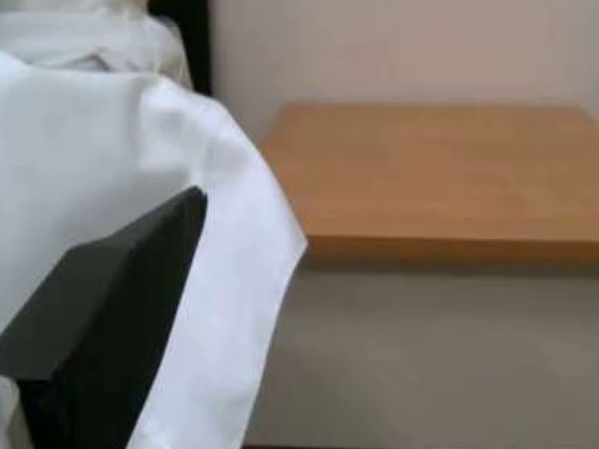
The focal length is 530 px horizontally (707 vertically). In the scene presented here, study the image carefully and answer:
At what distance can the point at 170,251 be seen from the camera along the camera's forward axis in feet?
0.341

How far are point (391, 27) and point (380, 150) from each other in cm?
19.1

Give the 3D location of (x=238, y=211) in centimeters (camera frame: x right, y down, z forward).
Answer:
(-1.8, -0.3, 16.7)

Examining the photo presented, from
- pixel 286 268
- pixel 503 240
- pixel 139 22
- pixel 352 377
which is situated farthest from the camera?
pixel 139 22

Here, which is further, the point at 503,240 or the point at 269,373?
the point at 269,373

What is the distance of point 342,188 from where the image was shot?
1.510 ft

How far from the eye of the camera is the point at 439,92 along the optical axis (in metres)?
0.682

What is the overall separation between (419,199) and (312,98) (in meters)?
0.316

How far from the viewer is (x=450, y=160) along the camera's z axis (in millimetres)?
504

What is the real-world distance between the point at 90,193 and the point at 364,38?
0.566 meters

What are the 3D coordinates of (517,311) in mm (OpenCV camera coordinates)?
(169, 51, 395)

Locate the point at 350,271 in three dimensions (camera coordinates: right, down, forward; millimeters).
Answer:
(40, 27, 409)

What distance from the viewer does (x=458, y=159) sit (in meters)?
0.503

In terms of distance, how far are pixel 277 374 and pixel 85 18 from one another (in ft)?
0.945

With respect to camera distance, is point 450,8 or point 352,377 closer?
point 352,377

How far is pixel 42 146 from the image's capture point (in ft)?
0.519

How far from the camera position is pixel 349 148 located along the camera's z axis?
1.807 feet

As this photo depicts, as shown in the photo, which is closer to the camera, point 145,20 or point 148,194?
point 148,194

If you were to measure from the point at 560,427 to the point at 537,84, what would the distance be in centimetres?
36.9

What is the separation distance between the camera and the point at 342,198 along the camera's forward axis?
1.450 ft

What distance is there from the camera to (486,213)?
40.0 cm

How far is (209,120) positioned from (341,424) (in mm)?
323

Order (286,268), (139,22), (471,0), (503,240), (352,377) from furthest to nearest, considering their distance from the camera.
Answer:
(471,0)
(139,22)
(352,377)
(503,240)
(286,268)
